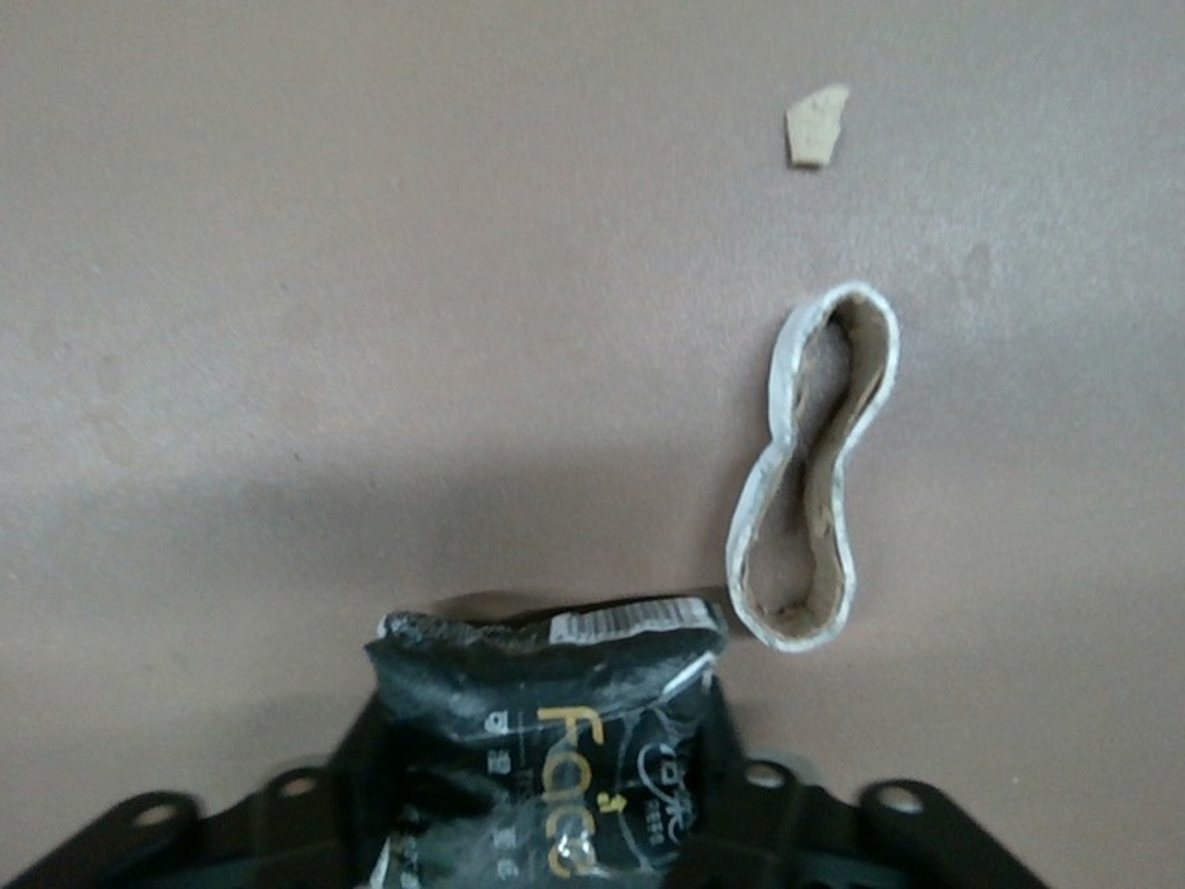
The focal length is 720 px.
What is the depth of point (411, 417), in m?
0.159
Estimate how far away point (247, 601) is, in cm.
16.4
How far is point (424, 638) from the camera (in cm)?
13.8
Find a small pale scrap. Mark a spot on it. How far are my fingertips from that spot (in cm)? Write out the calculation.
Where the fingertips would meet: at (549, 708), depth: about 16.4 cm
Small pale scrap: at (811, 119), depth: about 14.9 cm
Ahead = object depth - fingertip depth = 14.9 - 16.4 = -1.5 cm
Right of the fingertips: about 5.6 cm
Down from the fingertips: about -12.8 cm
Total distance = sqrt(ahead^2 + right^2 + down^2) = sqrt((-1.5)^2 + 5.6^2 + (-12.8)^2) = 14.1 cm
